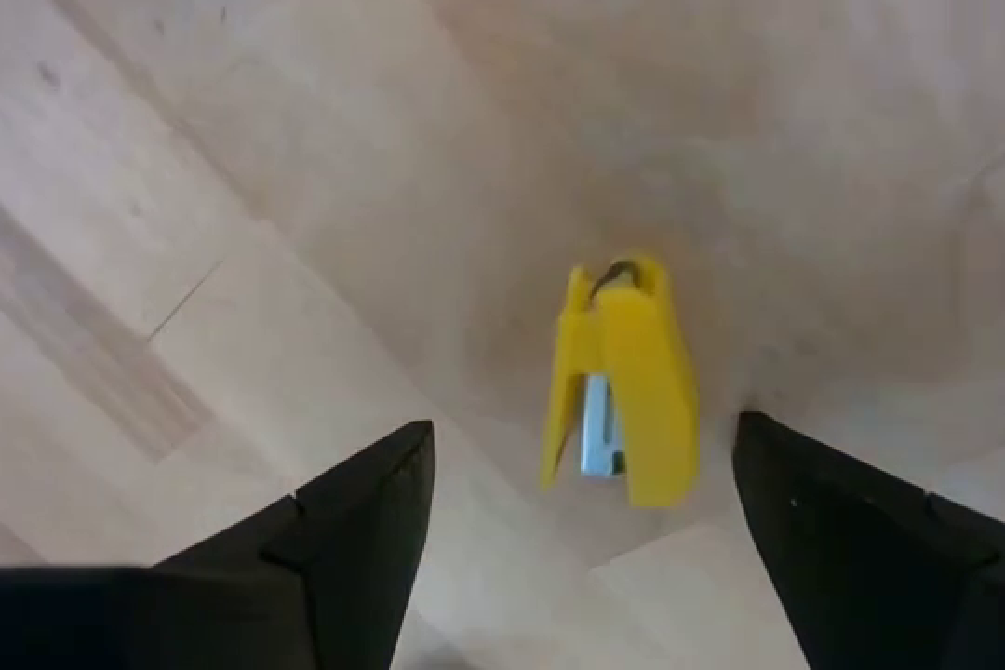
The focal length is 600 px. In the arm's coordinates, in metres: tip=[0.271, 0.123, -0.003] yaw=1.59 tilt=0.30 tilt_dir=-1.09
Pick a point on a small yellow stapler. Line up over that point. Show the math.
Small yellow stapler: pixel (622, 363)
Spot straight below the gripper: (582, 440)
Offset right in the picture ≈ 0.006 m
Offset up in the picture ≈ 0.023 m
Picture right, in the arm's axes = (cos(yaw), sin(yaw)) = (cos(1.59), sin(1.59)) = (-0.019, 1.000)
Picture up, in the arm's axes = (-sin(yaw), cos(yaw)) = (-1.000, -0.019)
Move = offset right × picture right + offset up × picture up = 0.006 × (-0.019, 1.000) + 0.023 × (-1.000, -0.019) = (-0.023, 0.006) m
New position = tip + move = (0.271, 0.123) + (-0.023, 0.006) = (0.248, 0.129) m
Length of the move = √((-0.023)² + 0.006²) = 0.024 m
Already lined up (within 0.02 m)? 0.024 ≥ 0.02, so no
